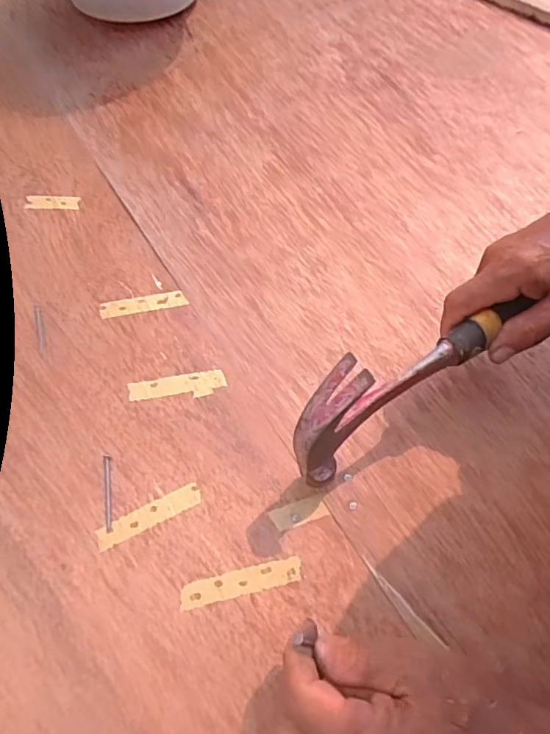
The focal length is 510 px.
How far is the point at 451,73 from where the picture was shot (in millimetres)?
577

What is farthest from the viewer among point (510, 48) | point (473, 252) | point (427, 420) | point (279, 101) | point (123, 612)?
point (510, 48)

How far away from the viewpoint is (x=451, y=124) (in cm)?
53.7

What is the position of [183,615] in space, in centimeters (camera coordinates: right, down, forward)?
(-6.0, 16.2, 33.1)

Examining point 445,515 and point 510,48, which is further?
point 510,48

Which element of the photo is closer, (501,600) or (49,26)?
(501,600)

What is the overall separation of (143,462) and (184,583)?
0.298 ft

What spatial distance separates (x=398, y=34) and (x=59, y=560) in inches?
25.88

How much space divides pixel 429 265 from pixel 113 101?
383 mm

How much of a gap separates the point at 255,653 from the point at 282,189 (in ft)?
1.295

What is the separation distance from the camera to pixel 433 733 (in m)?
0.231

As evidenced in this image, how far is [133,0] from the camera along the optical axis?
57.0 centimetres

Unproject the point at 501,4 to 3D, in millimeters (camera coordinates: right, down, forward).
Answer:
(281, -450, 633)

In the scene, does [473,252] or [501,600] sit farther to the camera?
[473,252]

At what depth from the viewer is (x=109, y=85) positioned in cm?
56.0

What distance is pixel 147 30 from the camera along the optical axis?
596mm

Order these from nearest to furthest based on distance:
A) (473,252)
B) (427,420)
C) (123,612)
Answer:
(123,612) < (427,420) < (473,252)

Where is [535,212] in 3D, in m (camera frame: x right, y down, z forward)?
(0.249, -0.147, 0.486)

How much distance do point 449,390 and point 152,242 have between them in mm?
292

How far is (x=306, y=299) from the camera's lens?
440 millimetres

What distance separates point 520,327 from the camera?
1.072 ft

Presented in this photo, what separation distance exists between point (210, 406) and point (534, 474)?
248mm

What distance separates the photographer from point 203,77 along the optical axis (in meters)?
0.562
